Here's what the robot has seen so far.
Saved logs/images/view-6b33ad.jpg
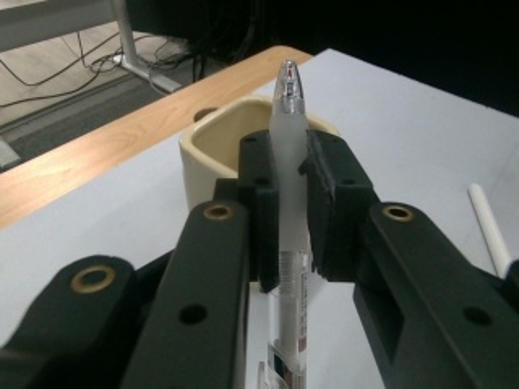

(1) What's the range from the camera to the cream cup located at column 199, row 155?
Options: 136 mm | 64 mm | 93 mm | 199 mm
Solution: 199 mm
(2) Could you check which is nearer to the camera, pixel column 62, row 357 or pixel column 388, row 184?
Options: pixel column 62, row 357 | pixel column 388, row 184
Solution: pixel column 62, row 357
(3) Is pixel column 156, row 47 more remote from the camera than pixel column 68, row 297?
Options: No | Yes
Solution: Yes
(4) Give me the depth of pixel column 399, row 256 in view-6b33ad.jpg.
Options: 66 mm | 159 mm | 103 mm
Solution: 66 mm
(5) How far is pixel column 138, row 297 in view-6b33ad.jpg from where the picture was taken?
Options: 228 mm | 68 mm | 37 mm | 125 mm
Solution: 68 mm
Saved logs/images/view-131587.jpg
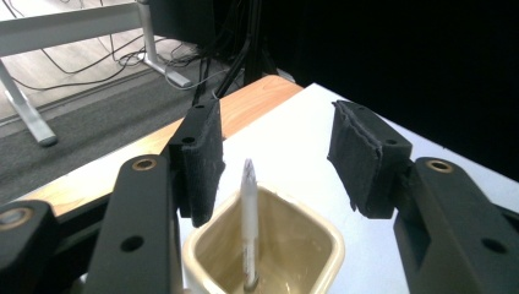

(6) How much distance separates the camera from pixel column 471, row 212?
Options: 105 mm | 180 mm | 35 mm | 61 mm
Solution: 61 mm
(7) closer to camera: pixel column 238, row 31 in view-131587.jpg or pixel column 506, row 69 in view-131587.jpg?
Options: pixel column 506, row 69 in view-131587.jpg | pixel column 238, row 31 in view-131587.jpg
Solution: pixel column 506, row 69 in view-131587.jpg
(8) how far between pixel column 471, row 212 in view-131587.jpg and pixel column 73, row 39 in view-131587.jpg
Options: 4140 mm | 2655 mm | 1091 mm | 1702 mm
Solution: 1702 mm
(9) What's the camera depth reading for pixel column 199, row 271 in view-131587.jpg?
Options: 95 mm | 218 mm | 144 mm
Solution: 144 mm
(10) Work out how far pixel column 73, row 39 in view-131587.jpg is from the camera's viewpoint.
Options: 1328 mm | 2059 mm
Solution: 1328 mm
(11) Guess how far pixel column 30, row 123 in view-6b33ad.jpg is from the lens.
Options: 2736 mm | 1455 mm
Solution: 1455 mm
